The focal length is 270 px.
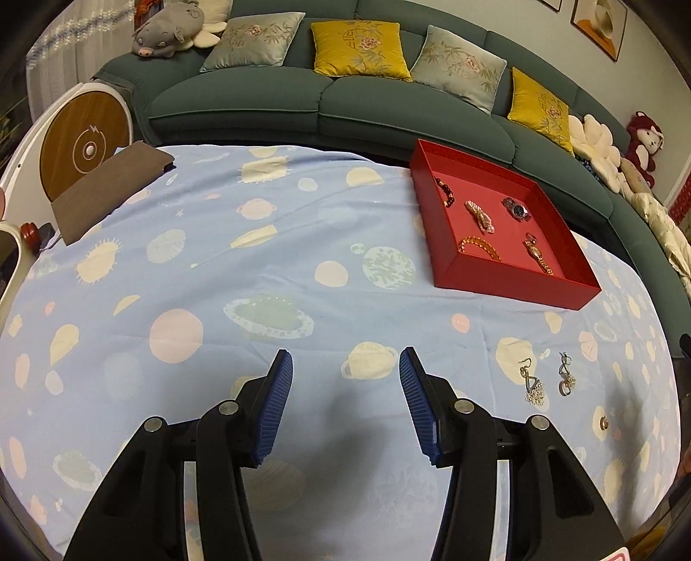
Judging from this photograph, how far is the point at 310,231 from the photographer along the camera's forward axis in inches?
9.90

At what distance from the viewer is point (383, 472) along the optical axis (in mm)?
146

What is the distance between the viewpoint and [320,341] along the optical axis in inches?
7.74

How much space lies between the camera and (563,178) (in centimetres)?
73.4

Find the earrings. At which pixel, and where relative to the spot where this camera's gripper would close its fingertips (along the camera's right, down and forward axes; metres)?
(534, 395), offset (0.174, 0.063, 0.059)

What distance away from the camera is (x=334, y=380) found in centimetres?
18.0

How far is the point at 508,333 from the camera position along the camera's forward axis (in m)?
0.225

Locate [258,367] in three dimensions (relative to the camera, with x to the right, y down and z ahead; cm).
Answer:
(-6.3, 5.5, 17.6)

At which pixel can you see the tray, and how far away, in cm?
[518, 284], 22.9 cm

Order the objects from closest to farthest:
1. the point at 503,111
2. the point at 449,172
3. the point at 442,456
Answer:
the point at 442,456 → the point at 449,172 → the point at 503,111

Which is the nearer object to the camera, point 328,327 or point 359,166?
point 328,327

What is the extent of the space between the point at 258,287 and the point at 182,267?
79 millimetres

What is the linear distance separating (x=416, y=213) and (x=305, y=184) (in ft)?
0.455

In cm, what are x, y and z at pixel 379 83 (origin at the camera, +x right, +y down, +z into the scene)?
(12.2, -77.5, 78.0)

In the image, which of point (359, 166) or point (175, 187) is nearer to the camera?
point (175, 187)

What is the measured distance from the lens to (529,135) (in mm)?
802

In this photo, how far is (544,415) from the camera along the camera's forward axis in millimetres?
178

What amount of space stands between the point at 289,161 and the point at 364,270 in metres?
0.197

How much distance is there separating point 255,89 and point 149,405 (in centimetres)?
94.0
